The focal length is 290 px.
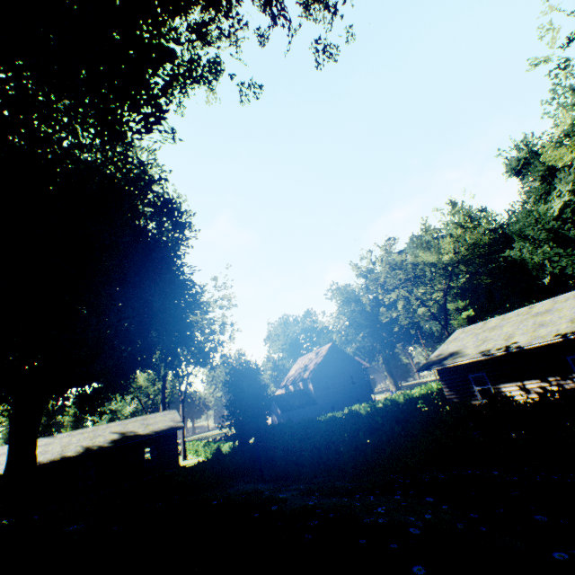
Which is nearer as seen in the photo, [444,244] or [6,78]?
[6,78]

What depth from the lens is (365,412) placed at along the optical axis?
29344 mm

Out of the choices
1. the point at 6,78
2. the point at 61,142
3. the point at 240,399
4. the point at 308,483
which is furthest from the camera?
the point at 240,399

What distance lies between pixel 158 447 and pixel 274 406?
668 inches

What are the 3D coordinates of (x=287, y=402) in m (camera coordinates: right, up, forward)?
(0.06, -15.97, 39.78)

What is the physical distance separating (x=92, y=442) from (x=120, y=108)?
28119 mm

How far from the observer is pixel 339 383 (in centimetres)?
4378

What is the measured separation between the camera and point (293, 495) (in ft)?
16.3

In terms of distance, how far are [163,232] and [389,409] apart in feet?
61.2

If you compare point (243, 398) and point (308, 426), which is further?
point (243, 398)

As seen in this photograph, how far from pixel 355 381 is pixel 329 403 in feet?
31.5

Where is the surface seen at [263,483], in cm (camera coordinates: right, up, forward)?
(-157, -1294, 1895)

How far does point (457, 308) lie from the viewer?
58438 millimetres

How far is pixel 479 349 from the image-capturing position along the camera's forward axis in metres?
17.0

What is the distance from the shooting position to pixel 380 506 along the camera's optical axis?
362 cm

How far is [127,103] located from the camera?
13.2m

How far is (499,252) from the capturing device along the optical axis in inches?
2242

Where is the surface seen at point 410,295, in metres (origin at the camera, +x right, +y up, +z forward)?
(16.32, -1.02, 38.25)

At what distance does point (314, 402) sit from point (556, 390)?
116ft

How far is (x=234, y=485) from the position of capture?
20406 millimetres

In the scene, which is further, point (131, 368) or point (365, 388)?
point (365, 388)

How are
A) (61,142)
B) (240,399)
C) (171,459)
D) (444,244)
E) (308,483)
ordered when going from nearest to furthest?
(308,483) < (61,142) < (240,399) < (171,459) < (444,244)

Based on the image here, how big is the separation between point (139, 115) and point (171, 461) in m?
29.4
